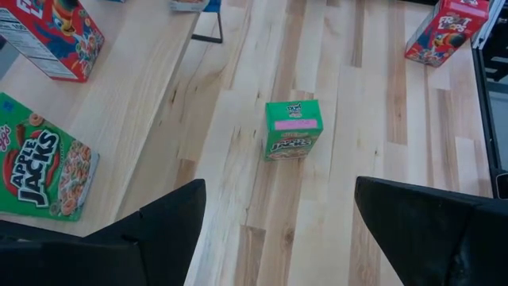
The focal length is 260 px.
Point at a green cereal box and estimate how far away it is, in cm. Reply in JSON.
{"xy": [294, 116], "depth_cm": 33.2}
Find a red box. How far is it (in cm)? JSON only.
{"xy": [48, 27], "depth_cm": 24.9}
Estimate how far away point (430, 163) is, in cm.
44.6
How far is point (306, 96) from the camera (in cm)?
48.9
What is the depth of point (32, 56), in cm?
26.8
